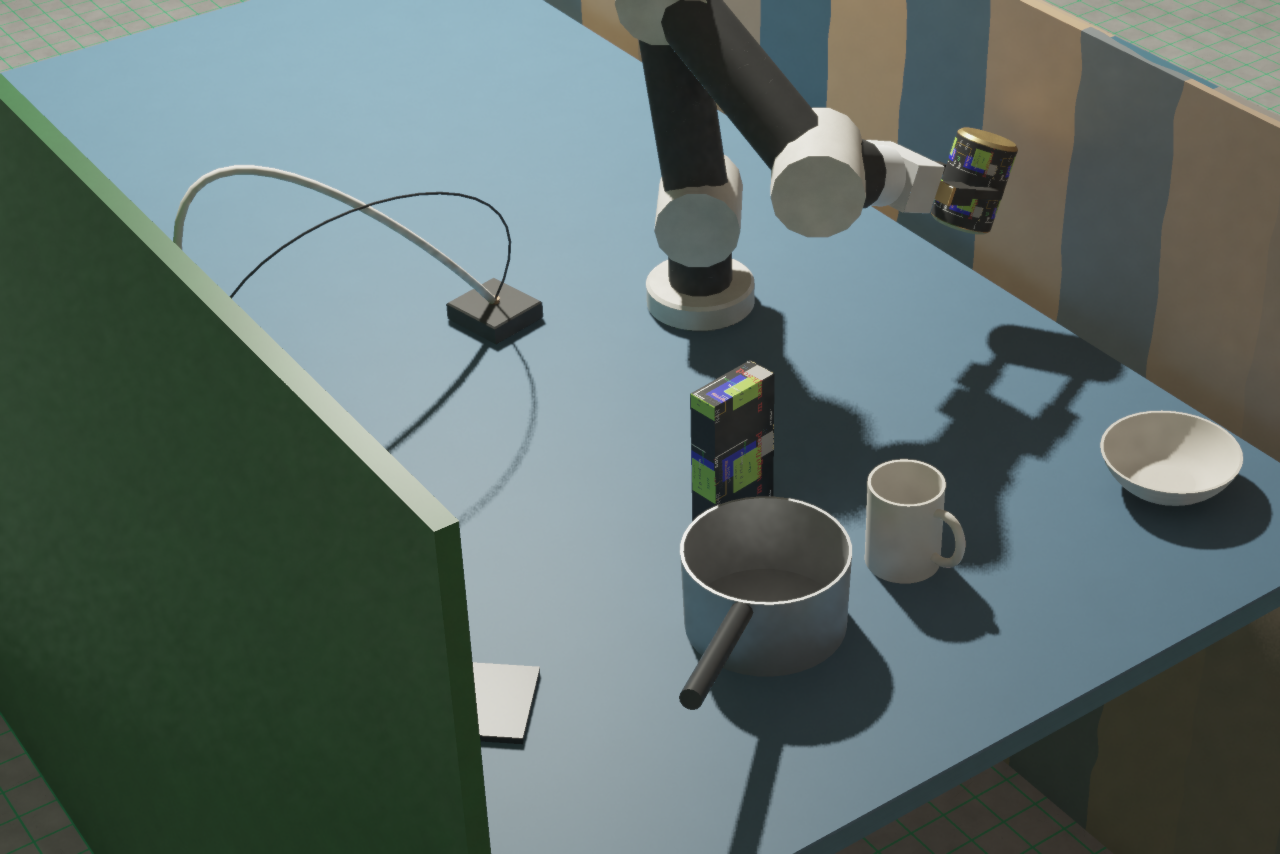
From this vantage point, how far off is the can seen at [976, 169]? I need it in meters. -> around 2.55 metres
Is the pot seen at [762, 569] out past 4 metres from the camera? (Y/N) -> N
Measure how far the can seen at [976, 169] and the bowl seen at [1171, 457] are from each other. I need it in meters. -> around 0.41 metres
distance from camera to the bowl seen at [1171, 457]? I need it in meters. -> around 2.41 metres
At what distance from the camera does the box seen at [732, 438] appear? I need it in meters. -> around 2.25 metres
